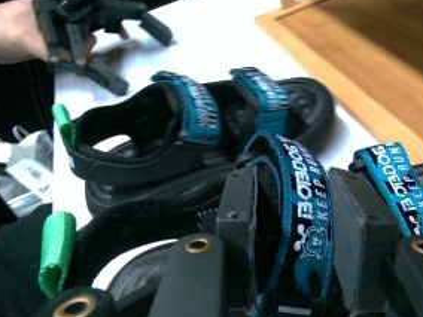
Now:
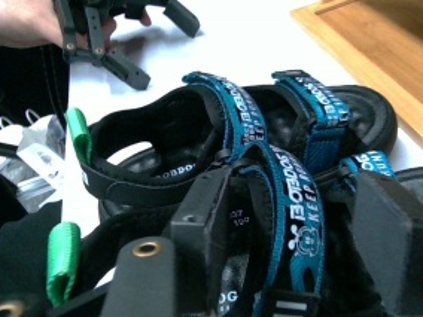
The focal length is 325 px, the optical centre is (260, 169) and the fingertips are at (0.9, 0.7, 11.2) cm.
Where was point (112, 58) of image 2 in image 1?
[93, 68]
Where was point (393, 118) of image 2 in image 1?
[331, 102]
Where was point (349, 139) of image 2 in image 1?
[293, 120]
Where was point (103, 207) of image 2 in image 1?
[89, 192]
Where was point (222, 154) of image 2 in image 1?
[182, 133]
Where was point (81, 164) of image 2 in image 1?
[68, 151]
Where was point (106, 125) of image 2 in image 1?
[87, 118]
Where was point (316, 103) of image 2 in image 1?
[259, 90]
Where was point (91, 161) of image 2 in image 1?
[75, 146]
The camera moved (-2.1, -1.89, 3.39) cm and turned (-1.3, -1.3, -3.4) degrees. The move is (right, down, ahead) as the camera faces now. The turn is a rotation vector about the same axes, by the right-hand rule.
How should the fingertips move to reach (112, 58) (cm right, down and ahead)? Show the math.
Same point in image 1: (93, 68)
Lens distortion: small
Corrected for the turn = (93, 68) rotated by (1.3, 1.3, 3.4) degrees = (107, 52)
Parallax in y = 52 - 58 = -6 px, too small to triangulate
Estimated depth ≈ 29.5 cm
Right of the camera = (x - centre x) · depth / focal length = (112 - 260) · 29.5 / 325 = -13.4 cm
Down from the camera = (y - centre y) · depth / focal length = (58 - 169) · 29.5 / 325 = -10.1 cm
From the fingertips = (right, down, depth) - fingertips = (-13.4, -10.1, 29.5) - (0.9, 0.7, 11.2) = (-14.3, -10.8, 18.3) cm
Between the fingers? no
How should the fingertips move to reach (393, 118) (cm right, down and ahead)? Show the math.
Same point in image 1: (331, 102)
Lens distortion: small
Corrected for the turn = (331, 102) rotated by (1.3, 1.3, 3.4) degrees = (343, 98)
Parallax in x = 343 - 393 = -50 px
Pixels from centre = 343 - 260 = 83 px
Depth = (focal length · move right - pixels from centre · move ahead) / parallax = (325 · (-2.1) - 83 · 3.39) / (-50) = (-682.5 - 281.37) / (-50) = -963.87 / (-50) = 19.3 cm
Right of the camera = (x - centre x) · depth / focal length = (393 - 260) · 19.3 / 325 = 7.9 cm
Down from the camera = (y - centre y) · depth / focal length = (118 - 169) · 19.3 / 325 = -3.0 cm
From the fingertips = (right, down, depth) - fingertips = (7.9, -3.0, 19.3) - (0.9, 0.7, 11.2) = (7.0, -3.7, 8.1) cm
Between the fingers? no
